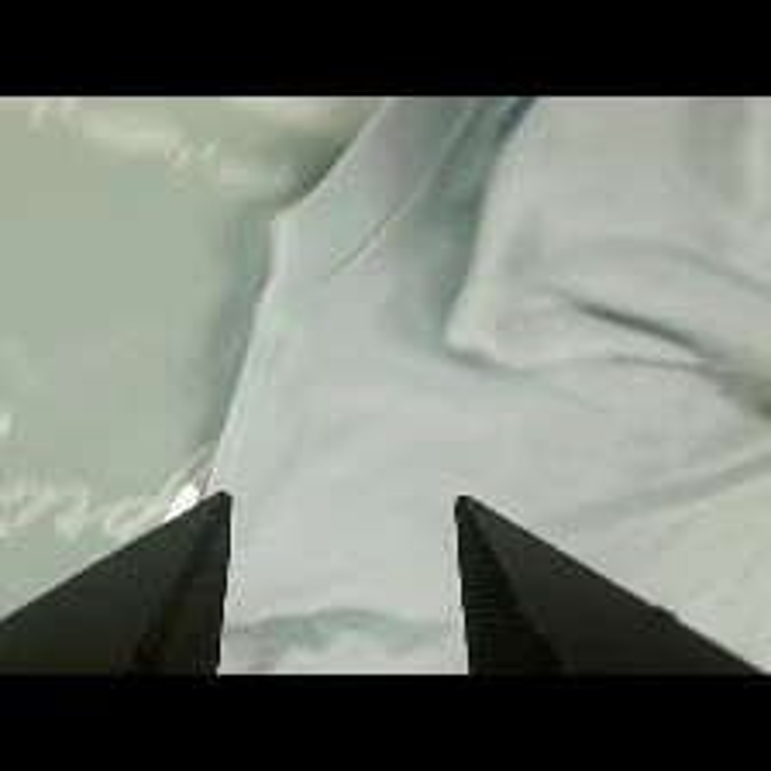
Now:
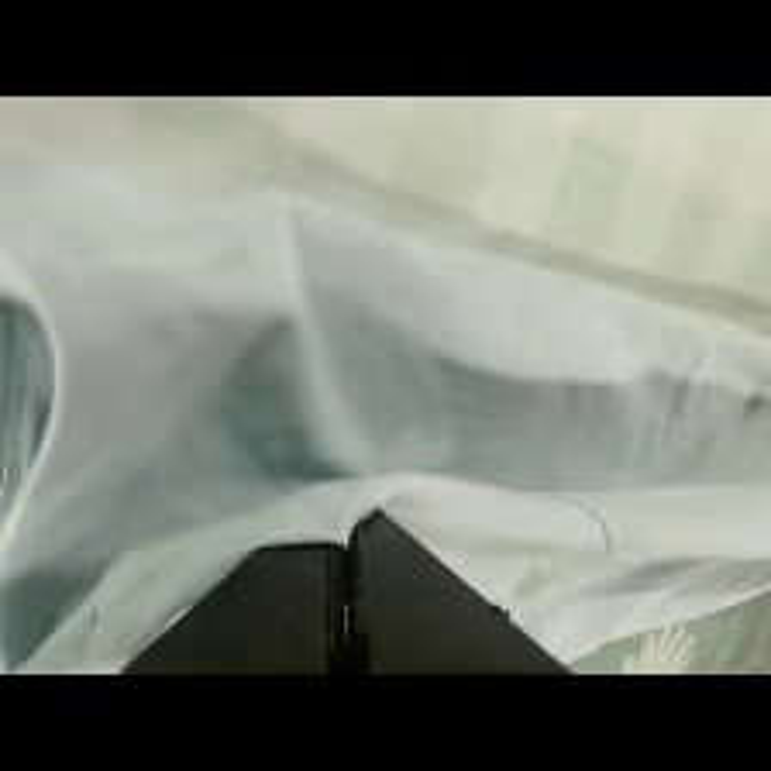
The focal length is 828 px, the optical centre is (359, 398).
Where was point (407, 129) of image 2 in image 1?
out of view
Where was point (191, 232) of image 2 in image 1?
out of view
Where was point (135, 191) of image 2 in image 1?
out of view
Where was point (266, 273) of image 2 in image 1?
out of view
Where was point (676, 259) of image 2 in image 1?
out of view
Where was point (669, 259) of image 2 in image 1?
out of view
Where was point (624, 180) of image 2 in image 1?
out of view
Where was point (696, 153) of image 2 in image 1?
out of view
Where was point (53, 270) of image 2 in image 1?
out of view
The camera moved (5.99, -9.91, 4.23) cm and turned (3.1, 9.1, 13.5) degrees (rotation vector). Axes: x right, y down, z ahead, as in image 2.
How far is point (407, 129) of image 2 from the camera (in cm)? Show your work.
In image 1: out of view, so can't triangulate
Depth ≈ 24.3 cm
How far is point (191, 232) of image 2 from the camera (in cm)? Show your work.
In image 1: out of view, so can't triangulate
Depth ≈ 21.2 cm
